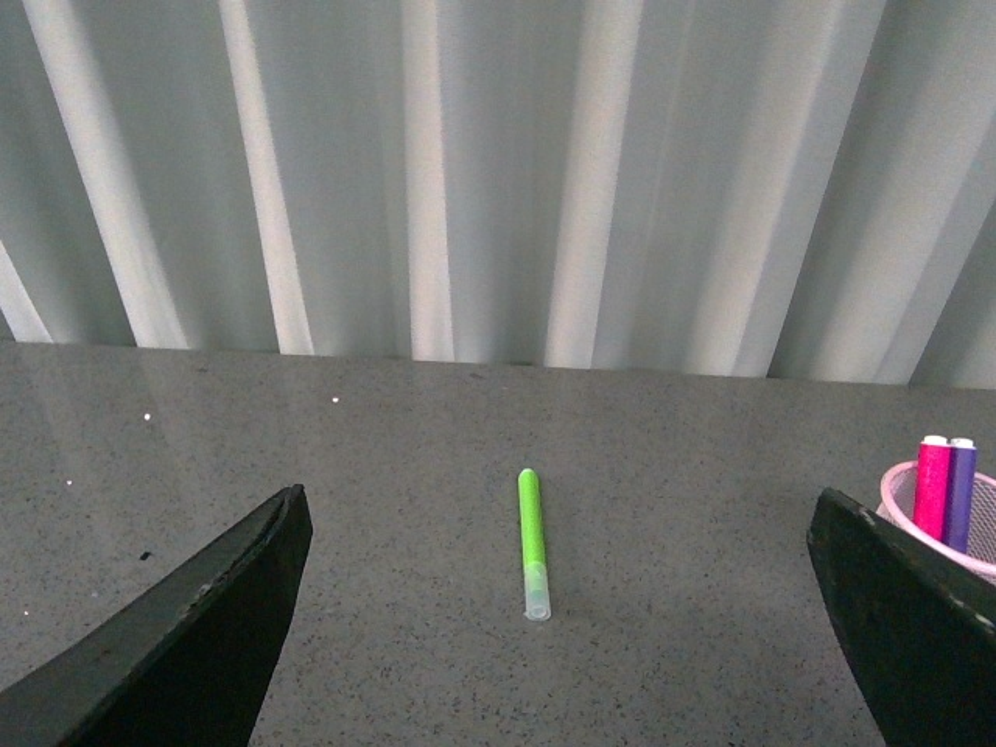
the cup at pixel 982,529 sideways correction: 31cm to the right.
hand-cam up/down offset from the gripper axis to the cup at pixel 982,529: 21cm down.
the cup at pixel 982,529 z distance from camera: 40cm.
